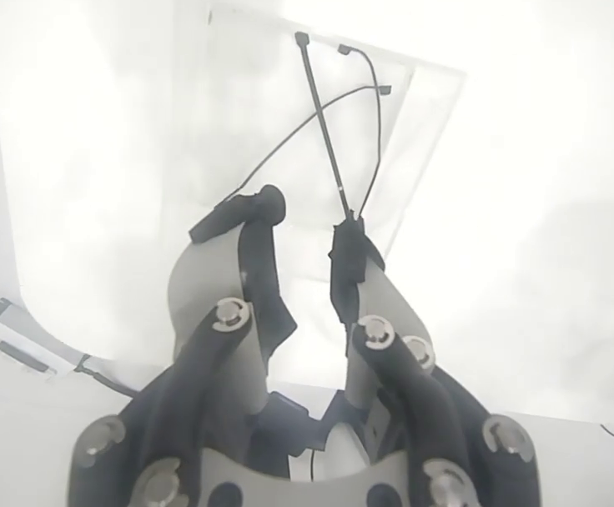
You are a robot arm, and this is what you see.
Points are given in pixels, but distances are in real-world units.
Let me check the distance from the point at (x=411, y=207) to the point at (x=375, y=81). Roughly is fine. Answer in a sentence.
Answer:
In the real scene, the point at (x=411, y=207) and the point at (x=375, y=81) are separated by 3 in, point to point.
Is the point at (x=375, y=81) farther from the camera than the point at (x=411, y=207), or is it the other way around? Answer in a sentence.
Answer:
Given the point at (x=375, y=81) and the point at (x=411, y=207), the farther one from the lens is the point at (x=411, y=207).
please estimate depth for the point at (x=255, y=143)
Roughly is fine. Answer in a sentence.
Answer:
The z-distance from the camera to the point at (x=255, y=143) is 7 in.
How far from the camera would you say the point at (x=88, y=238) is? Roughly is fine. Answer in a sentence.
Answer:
The distance between the lens and the point at (x=88, y=238) is 8 in.
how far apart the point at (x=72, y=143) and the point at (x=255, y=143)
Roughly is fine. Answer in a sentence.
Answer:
distance from the point at (x=72, y=143) to the point at (x=255, y=143) is roughly 3 in
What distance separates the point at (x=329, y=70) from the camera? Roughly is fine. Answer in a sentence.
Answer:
Measured from the camera, the point at (x=329, y=70) is 6 in away.
